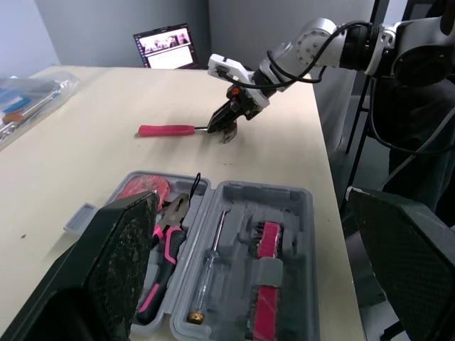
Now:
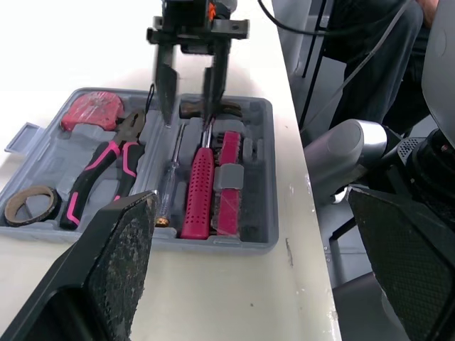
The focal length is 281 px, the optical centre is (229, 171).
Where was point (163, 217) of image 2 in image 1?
[199, 312]
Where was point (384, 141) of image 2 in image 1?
hidden
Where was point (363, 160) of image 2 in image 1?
hidden
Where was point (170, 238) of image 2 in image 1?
[205, 338]
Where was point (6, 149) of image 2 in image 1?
[64, 227]
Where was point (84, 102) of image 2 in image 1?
[137, 185]
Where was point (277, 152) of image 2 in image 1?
[318, 246]
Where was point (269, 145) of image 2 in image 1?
[310, 239]
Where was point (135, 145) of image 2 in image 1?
[178, 230]
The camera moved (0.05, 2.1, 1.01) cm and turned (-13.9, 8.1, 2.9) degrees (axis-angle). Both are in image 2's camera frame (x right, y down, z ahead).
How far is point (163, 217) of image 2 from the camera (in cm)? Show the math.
Match in image 1: (199, 312)
Lens distortion: small
With the camera's turn undone = (199, 312) rotated by (13.9, -8.1, -2.9) degrees = (167, 239)
Shift in y = 239 - 217 = 22 px
Pixels from centre = 239 - 171 = 68 px
Depth = (focal length * move down - pixels from centre * move ahead) / shift = (281 * 2.1 - 68 * 1.01) / 22 = (590.1 - 68.68) / 22 = 521.42 / 22 = 23.7 cm
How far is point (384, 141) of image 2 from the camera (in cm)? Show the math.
Match in image 1: hidden, so can't triangulate
Depth by eye: about 39.4 cm
